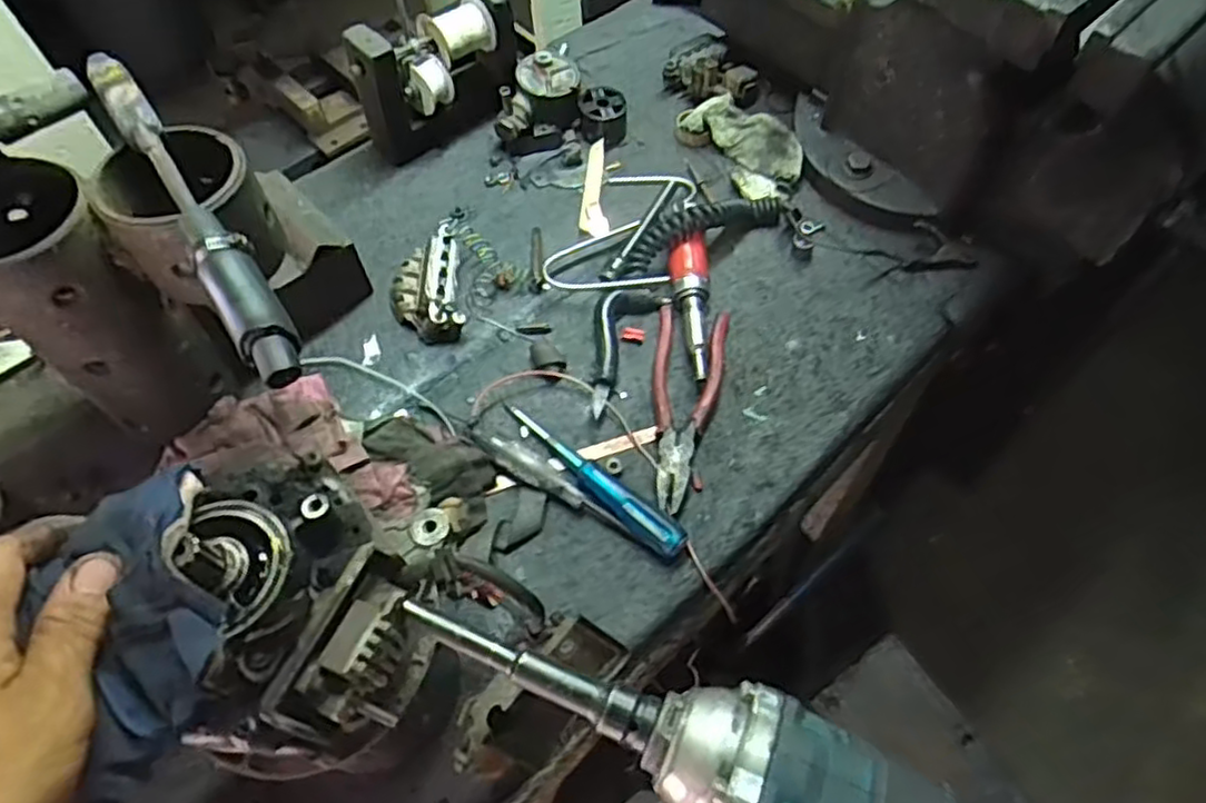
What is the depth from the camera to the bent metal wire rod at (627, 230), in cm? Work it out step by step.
Edges: (542, 287), (695, 184)
Real size parallel to the image plane ≈ 18.2 cm
Apparent size = sqrt((695 - 542)^2 + (287 - 184)^2) = 184 px
Focal length ≈ 750 px
Depth = focal length * real size / apparent size = 750 * 18.2 / 184 = 74.2 cm
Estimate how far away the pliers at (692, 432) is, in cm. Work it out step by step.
Edges: (723, 312), (661, 509)
Real size parallel to the image plane ≈ 18.1 cm
Apparent size = sqrt((723 - 661)^2 + (509 - 312)^2) = 207 px
Depth = focal length * real size / apparent size = 750 * 18.1 / 207 = 65.6 cm
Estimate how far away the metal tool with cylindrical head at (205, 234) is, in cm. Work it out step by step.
Edges: (106, 54), (291, 385)
Real size parallel to the image plane ≈ 21.9 cm
Apparent size = sqrt((291 - 106)^2 + (385 - 54)^2) = 379 px
Depth = focal length * real size / apparent size = 750 * 21.9 / 379 = 43.3 cm
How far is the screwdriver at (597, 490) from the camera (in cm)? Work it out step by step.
Edges: (505, 408), (685, 547)
Real size parallel to the image plane ≈ 18.6 cm
Apparent size = sqrt((685 - 505)^2 + (547 - 408)^2) = 227 px
Depth = focal length * real size / apparent size = 750 * 18.6 / 227 = 61.5 cm
